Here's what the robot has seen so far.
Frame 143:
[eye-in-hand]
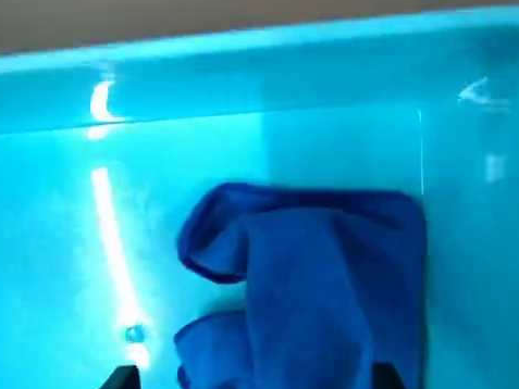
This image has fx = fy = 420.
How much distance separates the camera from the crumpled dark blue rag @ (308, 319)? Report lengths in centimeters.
16.5
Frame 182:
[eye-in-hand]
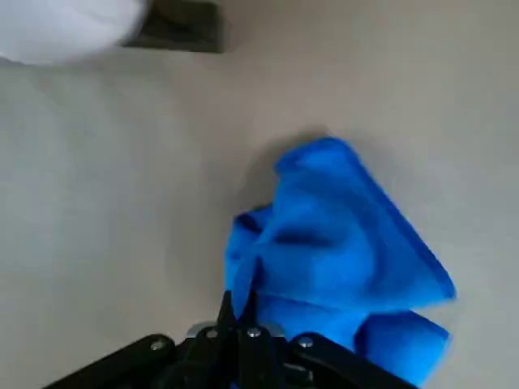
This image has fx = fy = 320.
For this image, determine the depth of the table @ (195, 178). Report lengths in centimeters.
19.5
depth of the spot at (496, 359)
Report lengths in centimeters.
20.6
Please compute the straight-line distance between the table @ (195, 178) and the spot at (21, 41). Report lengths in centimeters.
10.3
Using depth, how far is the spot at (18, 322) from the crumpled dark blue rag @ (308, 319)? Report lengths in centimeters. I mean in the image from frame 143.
16.1
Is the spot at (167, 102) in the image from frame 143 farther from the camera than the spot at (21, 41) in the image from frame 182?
Yes
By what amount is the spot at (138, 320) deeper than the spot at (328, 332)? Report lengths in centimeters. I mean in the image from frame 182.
6.0
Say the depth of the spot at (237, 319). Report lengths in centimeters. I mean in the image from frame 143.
19.7
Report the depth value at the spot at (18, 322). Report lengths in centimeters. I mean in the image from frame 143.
22.6
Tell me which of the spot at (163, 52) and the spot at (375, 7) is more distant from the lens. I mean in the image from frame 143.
spot at (375, 7)
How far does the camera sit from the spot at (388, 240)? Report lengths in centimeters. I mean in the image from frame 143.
18.2
